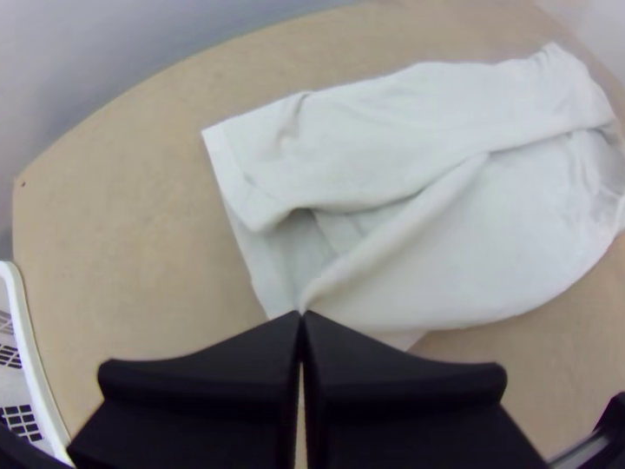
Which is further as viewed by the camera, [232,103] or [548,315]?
[232,103]

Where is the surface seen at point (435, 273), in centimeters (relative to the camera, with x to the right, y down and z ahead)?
(8.3, 2.6, 18.9)

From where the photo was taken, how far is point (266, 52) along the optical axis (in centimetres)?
29.6

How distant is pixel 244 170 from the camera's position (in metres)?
0.226

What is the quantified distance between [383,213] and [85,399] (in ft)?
0.936

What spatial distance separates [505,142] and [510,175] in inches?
1.41

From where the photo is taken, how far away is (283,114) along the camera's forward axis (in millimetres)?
241

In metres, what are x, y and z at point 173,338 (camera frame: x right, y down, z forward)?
(-0.099, 0.074, 0.189)

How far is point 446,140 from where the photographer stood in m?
0.233

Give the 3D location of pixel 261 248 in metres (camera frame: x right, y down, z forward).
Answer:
(-0.036, 0.010, 0.213)

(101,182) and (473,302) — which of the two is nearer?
(473,302)

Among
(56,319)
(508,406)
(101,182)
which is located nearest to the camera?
(508,406)

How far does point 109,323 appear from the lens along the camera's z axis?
190 mm

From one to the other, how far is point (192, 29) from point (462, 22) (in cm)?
43.0

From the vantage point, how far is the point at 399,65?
289mm

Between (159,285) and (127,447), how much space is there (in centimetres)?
19.3

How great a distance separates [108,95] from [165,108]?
227mm

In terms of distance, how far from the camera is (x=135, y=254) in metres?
0.210

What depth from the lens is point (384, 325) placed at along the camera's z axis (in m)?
0.173

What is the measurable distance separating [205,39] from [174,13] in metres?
0.077

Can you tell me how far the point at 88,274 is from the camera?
8.00 inches

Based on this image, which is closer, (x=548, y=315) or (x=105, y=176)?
(x=548, y=315)

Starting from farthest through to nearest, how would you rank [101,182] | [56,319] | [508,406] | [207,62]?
[207,62] > [101,182] > [56,319] > [508,406]
